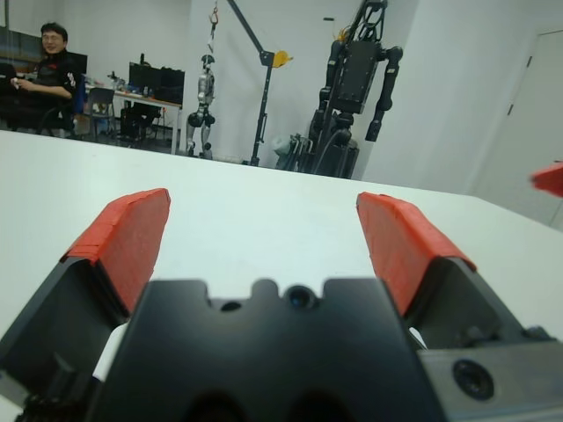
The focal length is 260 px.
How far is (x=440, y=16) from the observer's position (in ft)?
6.91

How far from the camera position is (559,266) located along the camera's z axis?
0.42 m

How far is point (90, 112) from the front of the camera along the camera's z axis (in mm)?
2724

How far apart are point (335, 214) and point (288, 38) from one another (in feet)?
9.80

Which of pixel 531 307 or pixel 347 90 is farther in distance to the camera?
pixel 347 90

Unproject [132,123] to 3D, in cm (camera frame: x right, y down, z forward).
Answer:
(-162.5, -120.3, 322.3)

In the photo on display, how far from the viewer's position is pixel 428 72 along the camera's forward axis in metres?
2.25

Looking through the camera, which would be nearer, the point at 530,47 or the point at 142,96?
the point at 530,47

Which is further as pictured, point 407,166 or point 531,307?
point 407,166

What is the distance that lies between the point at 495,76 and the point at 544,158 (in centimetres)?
85.2

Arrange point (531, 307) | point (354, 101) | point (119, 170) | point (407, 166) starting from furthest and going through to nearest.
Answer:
point (407, 166) → point (354, 101) → point (119, 170) → point (531, 307)

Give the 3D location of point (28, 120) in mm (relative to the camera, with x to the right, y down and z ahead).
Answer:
(-1919, -820, 2101)

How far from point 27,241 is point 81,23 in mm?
4191

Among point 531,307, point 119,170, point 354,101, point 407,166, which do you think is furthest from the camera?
point 407,166

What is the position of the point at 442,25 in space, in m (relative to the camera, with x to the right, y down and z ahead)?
(1.460, -1.617, 2.132)

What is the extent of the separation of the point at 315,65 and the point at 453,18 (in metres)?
1.25

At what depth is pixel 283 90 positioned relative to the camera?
115.34 inches

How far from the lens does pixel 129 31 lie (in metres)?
3.09

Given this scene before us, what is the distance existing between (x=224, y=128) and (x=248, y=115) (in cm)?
30.4

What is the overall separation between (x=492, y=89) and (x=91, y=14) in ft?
14.10

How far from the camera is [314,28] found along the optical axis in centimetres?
272.1

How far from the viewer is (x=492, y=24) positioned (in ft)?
6.92

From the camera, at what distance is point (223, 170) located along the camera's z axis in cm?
59.6
